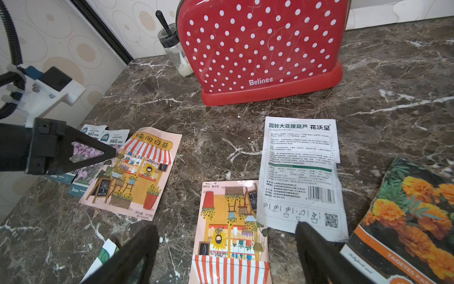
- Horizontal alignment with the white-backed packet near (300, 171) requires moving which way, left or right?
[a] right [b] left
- a
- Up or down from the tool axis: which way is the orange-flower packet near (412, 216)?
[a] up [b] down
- b
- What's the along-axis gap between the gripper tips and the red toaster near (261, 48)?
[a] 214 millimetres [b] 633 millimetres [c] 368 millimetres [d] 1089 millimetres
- a
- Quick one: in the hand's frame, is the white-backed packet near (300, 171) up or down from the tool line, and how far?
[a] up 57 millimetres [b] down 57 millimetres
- b
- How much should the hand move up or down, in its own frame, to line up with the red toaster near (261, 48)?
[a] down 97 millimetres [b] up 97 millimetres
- b
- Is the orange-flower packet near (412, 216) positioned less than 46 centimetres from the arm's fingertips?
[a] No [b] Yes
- b
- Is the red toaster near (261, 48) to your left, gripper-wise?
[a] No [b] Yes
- a
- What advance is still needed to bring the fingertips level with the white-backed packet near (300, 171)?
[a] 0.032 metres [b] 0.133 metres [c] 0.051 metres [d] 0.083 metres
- b
